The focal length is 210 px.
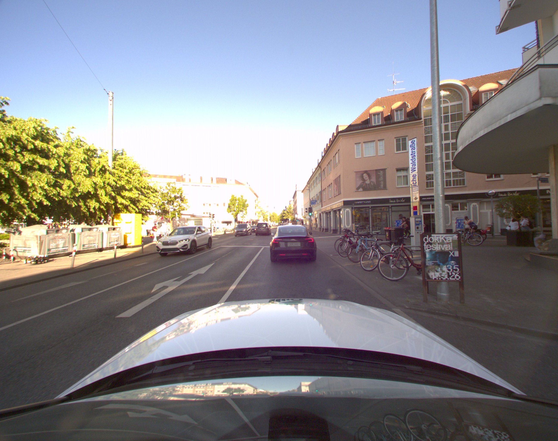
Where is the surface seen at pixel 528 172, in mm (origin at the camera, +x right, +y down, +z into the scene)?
(12094, -2261, 10280)

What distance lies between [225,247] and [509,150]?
45.5 ft

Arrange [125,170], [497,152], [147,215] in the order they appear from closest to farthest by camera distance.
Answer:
[497,152] < [125,170] < [147,215]

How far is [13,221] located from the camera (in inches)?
425

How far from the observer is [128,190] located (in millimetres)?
15818

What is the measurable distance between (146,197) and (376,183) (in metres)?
21.3

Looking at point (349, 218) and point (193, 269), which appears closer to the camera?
point (193, 269)

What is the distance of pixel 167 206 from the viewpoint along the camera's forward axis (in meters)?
28.8

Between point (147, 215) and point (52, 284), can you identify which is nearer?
point (52, 284)

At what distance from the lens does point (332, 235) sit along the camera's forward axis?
22957 mm

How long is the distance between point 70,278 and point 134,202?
10967 mm

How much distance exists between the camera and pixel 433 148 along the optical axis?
3927mm

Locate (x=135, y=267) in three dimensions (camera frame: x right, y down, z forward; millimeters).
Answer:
(-5732, 1859, 8133)

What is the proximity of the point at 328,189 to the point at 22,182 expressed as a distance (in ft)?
92.4

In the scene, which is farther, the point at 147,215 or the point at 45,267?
the point at 147,215

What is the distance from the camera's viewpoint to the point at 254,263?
26.1 ft

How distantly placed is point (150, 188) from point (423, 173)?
24840 millimetres

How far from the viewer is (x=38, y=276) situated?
7047 mm

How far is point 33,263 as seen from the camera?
9.31 metres

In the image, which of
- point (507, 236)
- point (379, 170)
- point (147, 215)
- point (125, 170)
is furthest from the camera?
point (379, 170)

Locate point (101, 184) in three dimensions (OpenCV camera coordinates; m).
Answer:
(-11.28, -2.15, 13.01)

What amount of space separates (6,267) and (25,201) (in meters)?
2.99

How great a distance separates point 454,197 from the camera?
19.2m
